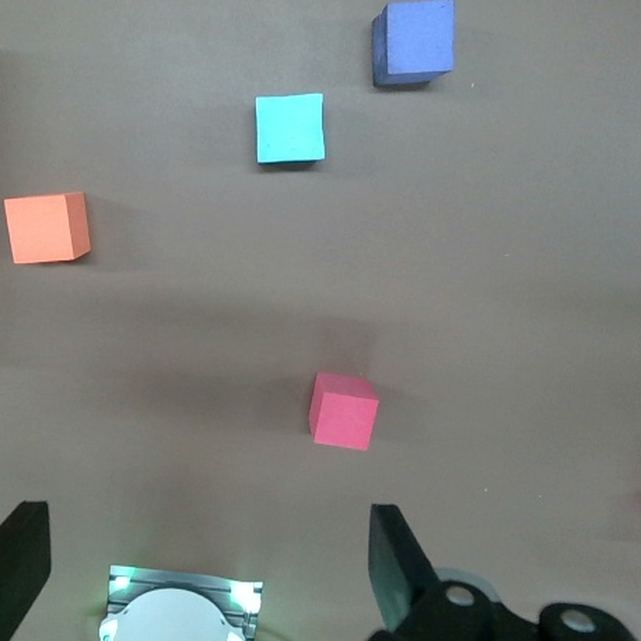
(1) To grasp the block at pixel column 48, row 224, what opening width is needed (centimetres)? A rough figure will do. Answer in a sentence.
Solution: The breadth of the block at pixel column 48, row 224 is about 8 cm.
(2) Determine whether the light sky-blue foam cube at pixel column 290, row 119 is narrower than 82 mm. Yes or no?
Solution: yes
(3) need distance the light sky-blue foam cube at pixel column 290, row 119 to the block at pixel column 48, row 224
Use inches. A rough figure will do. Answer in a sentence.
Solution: From the light sky-blue foam cube at pixel column 290, row 119 to the block at pixel column 48, row 224 it is 10 in.
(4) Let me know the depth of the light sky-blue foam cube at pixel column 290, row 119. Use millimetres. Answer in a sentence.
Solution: The light sky-blue foam cube at pixel column 290, row 119 lies at roughly 493 mm from the camera.
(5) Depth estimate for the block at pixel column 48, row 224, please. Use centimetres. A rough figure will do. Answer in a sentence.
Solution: The block at pixel column 48, row 224 has a depth from the camera of 52 cm.
